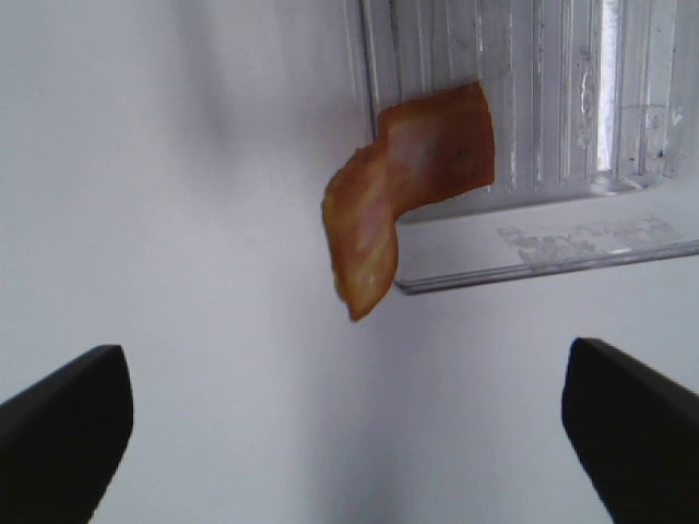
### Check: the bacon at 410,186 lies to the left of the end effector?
no

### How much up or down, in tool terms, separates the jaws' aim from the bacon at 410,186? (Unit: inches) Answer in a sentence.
Measured in the wrist cam image, the bacon at 410,186's vertical distance from the end effector's aim line is 0.5 in up.

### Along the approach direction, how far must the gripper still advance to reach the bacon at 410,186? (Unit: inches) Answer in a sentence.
For the fingertips to be even with the bacon at 410,186, the arm must advance 4.4 in.

